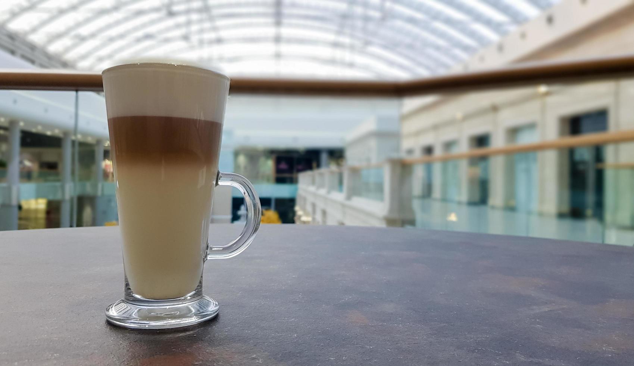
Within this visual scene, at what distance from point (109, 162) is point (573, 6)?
9.94 metres

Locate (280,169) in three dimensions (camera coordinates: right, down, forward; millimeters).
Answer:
(-250, -93, 3346)

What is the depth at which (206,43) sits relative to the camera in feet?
64.3

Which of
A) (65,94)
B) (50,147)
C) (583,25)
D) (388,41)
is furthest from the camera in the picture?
(388,41)

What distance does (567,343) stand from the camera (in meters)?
0.31

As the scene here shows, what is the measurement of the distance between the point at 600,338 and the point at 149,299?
32 cm

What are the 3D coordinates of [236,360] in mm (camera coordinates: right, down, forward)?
(-45, 98, 271)

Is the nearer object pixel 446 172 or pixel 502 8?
pixel 446 172

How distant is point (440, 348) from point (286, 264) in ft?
0.88

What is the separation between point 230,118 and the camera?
10.2 feet

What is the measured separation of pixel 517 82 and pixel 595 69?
0.28 m

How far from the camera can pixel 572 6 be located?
28.4 feet

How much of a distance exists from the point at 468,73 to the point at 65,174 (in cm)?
201

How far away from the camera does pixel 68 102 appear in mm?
2002

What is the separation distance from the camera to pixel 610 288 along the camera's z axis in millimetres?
454

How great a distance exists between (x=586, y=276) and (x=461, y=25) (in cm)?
1689

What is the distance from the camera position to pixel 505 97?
6887 millimetres

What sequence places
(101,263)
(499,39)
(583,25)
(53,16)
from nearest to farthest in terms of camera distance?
1. (101,263)
2. (583,25)
3. (499,39)
4. (53,16)

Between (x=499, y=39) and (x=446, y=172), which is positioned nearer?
(x=446, y=172)

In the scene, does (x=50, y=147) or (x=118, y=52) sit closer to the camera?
(x=50, y=147)

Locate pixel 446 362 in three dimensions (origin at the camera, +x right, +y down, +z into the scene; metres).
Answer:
(0.07, 0.10, 0.27)

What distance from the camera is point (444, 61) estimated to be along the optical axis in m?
19.2

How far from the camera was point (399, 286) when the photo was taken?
1.46 feet
